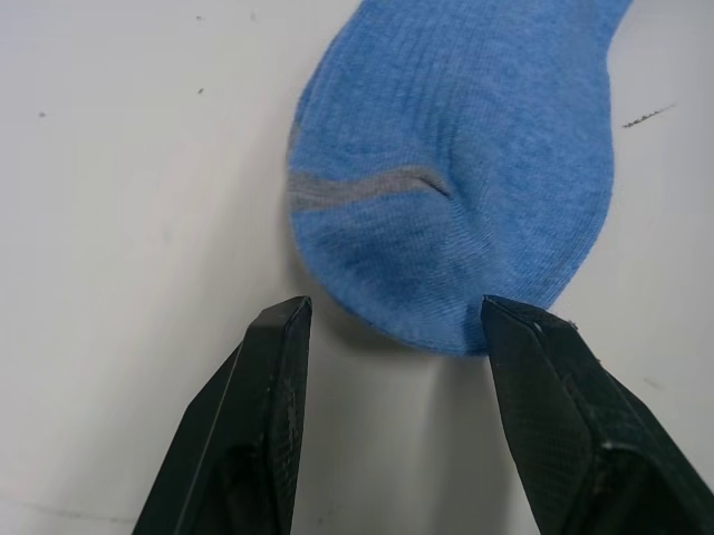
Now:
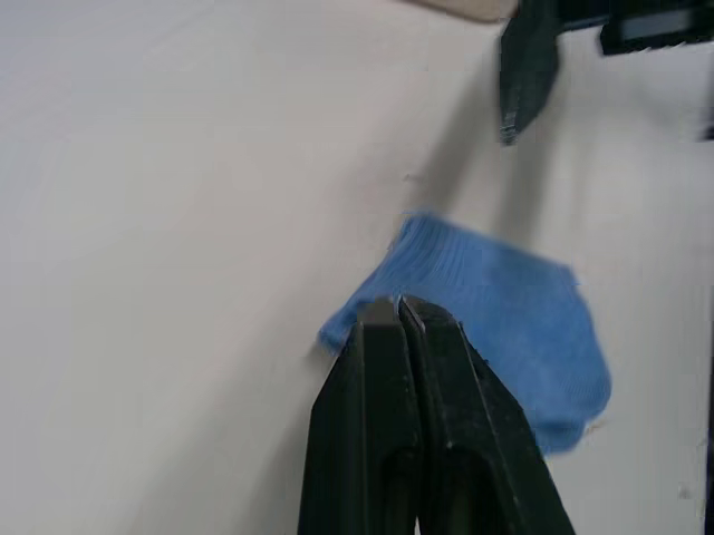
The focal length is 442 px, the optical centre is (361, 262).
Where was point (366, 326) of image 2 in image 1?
on the gripper
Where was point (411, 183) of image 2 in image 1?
out of view
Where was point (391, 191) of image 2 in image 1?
out of view
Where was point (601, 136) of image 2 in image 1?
out of view
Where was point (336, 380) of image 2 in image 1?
on the gripper
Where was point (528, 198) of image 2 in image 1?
out of view
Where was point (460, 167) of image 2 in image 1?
out of view
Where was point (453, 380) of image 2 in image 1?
on the gripper
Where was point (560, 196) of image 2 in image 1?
out of view
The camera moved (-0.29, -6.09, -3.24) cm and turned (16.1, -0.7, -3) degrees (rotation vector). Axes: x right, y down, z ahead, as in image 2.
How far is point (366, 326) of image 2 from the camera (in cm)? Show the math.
In image 1: it moves with the camera, so can't triangulate
Depth ≈ 7.5 cm
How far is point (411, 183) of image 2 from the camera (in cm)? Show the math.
In image 1: out of view, so can't triangulate
Depth ≈ 26.2 cm
